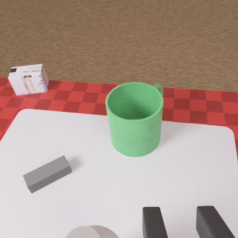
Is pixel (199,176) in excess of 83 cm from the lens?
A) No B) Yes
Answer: A
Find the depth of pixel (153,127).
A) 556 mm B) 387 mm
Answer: B
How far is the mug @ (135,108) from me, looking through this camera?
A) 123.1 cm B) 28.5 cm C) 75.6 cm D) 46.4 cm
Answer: D
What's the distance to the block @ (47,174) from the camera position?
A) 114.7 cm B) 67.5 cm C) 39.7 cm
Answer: C
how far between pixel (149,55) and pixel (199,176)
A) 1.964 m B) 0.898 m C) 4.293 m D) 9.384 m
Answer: A
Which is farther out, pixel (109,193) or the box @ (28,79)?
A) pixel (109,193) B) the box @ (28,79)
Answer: B
